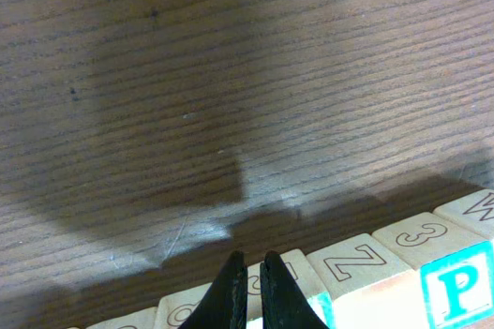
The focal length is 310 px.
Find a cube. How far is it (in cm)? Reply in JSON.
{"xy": [443, 250], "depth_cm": 10.4}
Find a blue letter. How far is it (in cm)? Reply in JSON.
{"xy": [469, 269], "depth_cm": 10.4}
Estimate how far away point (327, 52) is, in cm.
11.3
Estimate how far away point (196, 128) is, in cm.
11.1
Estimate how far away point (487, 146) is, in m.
0.131
